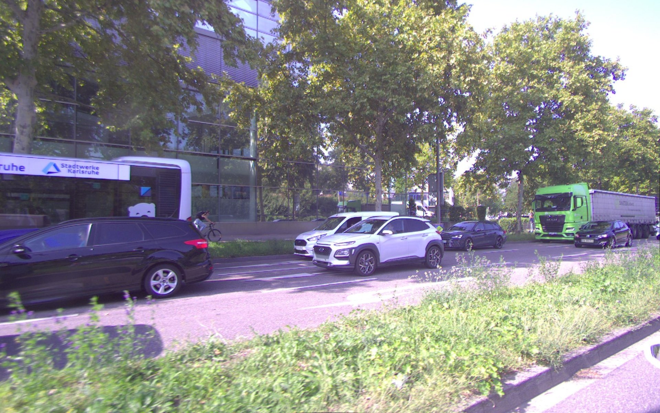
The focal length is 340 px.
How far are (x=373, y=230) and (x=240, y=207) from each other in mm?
16739

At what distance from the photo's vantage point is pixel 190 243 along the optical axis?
656 centimetres

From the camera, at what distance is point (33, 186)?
873cm

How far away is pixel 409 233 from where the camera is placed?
31.9ft

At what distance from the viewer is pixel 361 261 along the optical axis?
8.65 m

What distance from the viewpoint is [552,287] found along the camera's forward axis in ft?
18.2

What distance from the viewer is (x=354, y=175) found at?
36.6m

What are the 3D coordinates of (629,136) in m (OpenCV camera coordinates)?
(27.19, -6.33, 30.96)

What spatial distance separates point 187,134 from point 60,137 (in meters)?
9.26

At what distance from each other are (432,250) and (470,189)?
68.8 ft

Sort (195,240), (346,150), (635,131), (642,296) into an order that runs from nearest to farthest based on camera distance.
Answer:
(642,296)
(195,240)
(346,150)
(635,131)

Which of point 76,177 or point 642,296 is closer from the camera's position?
point 642,296

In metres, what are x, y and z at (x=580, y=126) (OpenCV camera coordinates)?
(15.64, -4.98, 21.31)

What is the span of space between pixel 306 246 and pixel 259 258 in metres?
2.10

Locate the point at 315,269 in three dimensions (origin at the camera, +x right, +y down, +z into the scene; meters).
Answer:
(-0.47, 1.63, 9.47)

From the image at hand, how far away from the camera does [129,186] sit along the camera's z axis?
10.3 metres

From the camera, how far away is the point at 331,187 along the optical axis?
4049 centimetres

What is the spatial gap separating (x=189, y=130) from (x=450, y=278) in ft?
83.6

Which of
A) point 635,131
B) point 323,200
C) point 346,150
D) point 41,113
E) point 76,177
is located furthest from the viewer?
point 323,200

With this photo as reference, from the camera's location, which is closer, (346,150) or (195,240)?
(195,240)

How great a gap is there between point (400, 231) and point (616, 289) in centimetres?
506

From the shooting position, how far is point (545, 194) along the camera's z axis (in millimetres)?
22568
